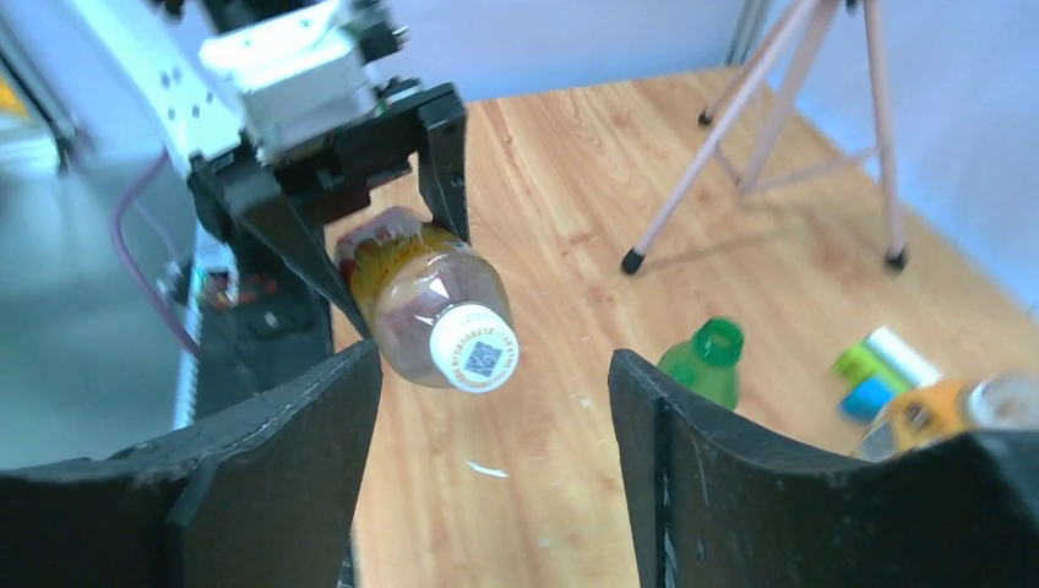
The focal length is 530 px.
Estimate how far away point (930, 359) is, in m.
0.509
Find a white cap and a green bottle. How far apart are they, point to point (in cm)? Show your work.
White cap: pixel (474, 346), depth ≈ 19.7 cm
Green bottle: pixel (697, 361), depth ≈ 33.9 cm
Difference across the image ≈ 13.5 cm
Depth difference = 33.9 − 19.7 = 14.2 cm
Distance = √(difference across the image² + depth difference²) = √(13.5² + 14.2²) = 19.6 cm
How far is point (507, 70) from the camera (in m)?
0.795
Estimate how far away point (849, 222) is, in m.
0.634
